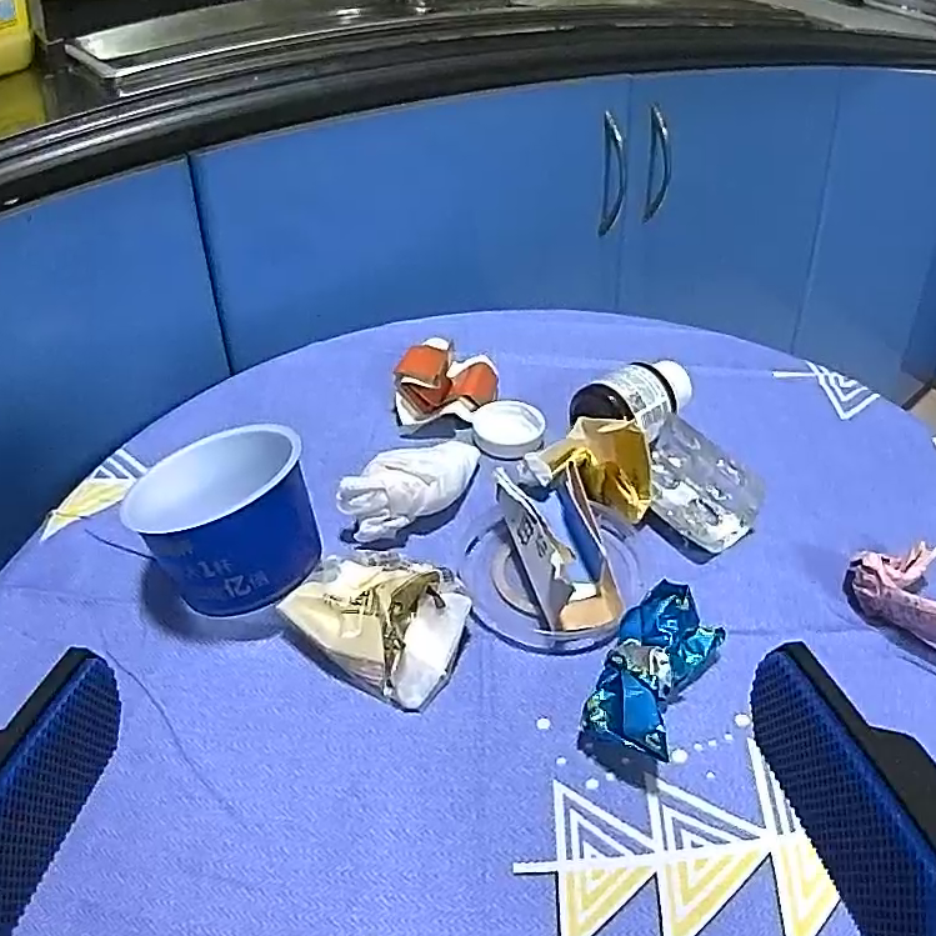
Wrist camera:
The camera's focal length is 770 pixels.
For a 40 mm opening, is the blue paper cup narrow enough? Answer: No
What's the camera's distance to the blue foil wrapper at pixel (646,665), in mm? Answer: 279 mm
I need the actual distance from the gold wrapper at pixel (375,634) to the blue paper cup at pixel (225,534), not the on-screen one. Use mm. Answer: 72 mm
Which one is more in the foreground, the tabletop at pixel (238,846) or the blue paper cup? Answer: The tabletop
